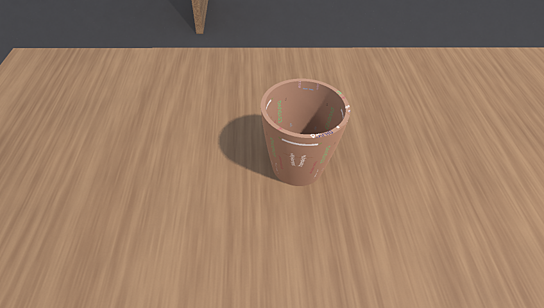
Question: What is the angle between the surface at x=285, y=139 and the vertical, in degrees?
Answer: 5

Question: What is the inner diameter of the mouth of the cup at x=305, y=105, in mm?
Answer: 55

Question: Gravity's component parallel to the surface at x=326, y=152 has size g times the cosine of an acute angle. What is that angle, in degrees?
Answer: 8

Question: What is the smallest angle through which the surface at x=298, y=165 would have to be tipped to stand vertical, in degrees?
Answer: 9

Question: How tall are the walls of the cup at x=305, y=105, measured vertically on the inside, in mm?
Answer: 61

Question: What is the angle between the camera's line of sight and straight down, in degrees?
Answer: 41

